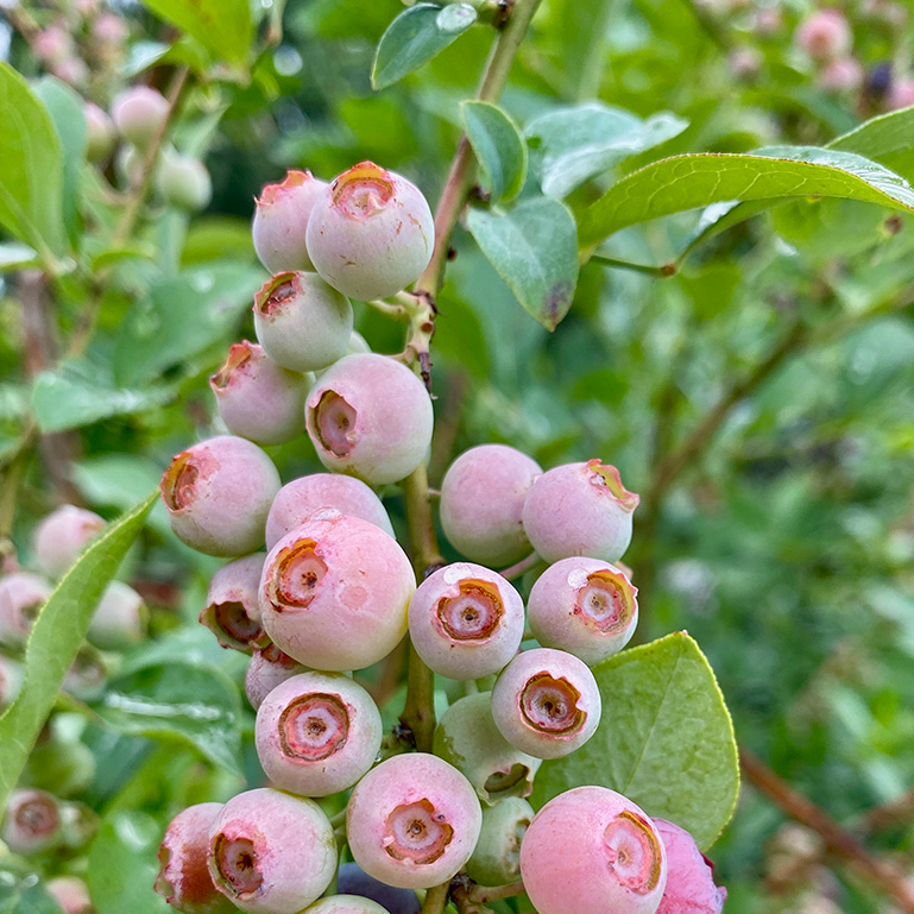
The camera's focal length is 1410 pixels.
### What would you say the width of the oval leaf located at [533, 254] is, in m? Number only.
0.008

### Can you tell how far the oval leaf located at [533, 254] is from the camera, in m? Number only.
0.136

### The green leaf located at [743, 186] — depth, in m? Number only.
0.132

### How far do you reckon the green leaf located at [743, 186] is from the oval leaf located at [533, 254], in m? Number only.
0.021

